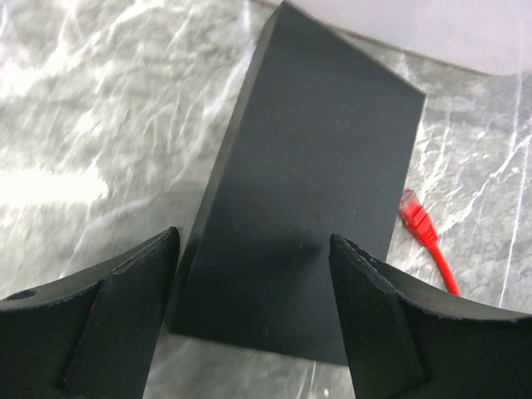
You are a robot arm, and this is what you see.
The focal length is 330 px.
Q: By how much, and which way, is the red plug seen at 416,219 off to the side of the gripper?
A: From here, 9.9 centimetres right.
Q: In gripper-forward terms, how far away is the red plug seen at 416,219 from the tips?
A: 3.9 centimetres from the fingertips.
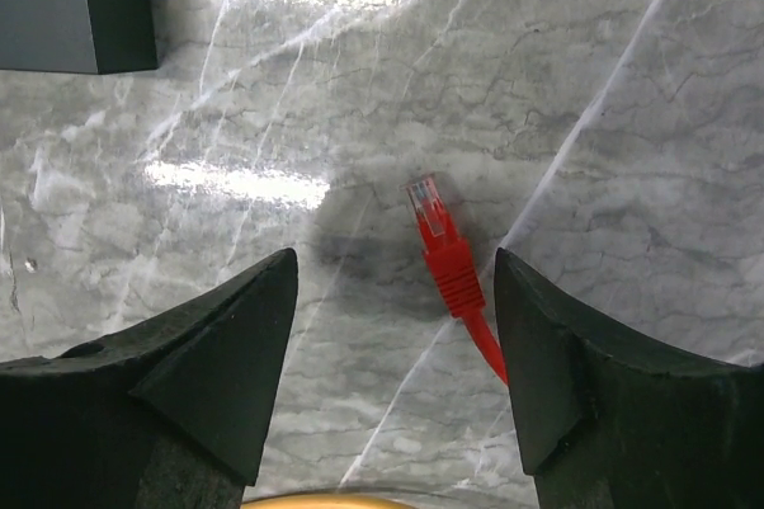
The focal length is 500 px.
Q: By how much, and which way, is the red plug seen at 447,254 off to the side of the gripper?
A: From here, 1.6 centimetres right.
